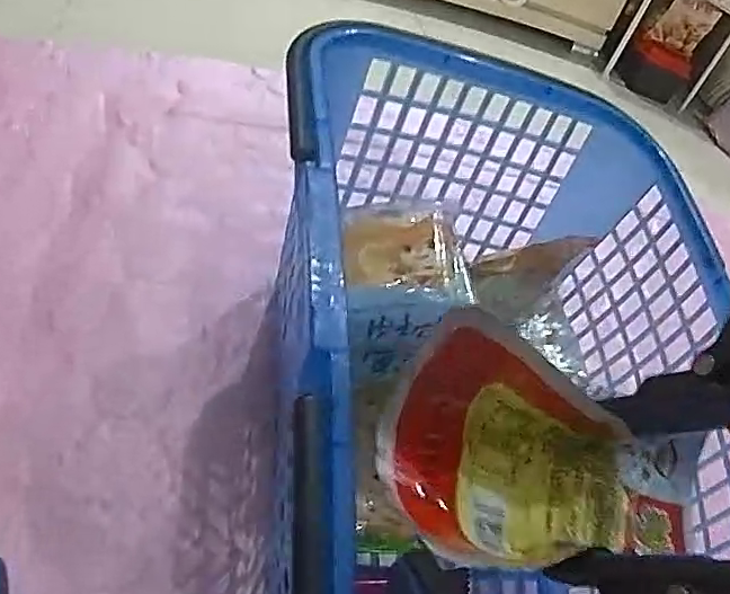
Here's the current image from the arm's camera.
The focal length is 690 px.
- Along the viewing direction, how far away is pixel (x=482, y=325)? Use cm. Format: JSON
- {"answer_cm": 17.5}
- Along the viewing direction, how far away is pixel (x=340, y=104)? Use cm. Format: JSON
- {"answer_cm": 27.3}
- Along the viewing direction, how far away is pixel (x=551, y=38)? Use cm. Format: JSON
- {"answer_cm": 171.1}
